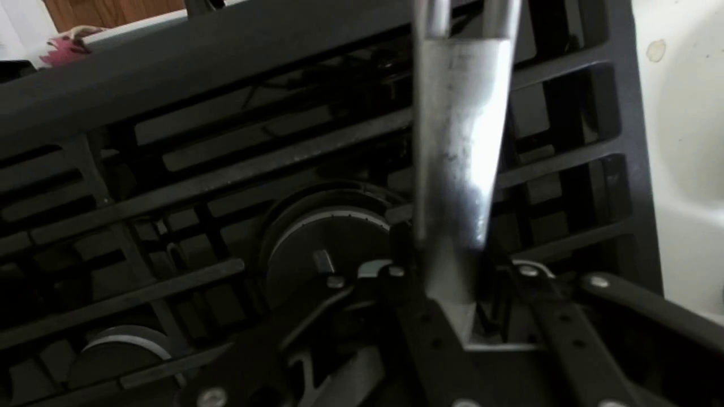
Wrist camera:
Operator: Let me check the distance from the surface at (329, 50) to the surface at (601, 284). Measure in centimeters.
Robot: roughly 16.3 centimetres
Operator: Would the surface at (590, 118) be farther from the viewpoint than the surface at (601, 284)? (Y/N)
Robot: Y
Operator: What's the distance to the surface at (300, 264) from the camera position? Measure in centimeters.
Robot: roughly 28.1 centimetres
Operator: please estimate depth for the surface at (147, 21)
Measure in centimeters.
Robot: roughly 35.8 centimetres
Operator: Find the depth of the surface at (329, 50). Measure in centimeters.
Robot: roughly 21.2 centimetres
Operator: How far from the surface at (371, 133) is the surface at (590, 118)? Measure in centimeters.
Robot: roughly 12.6 centimetres
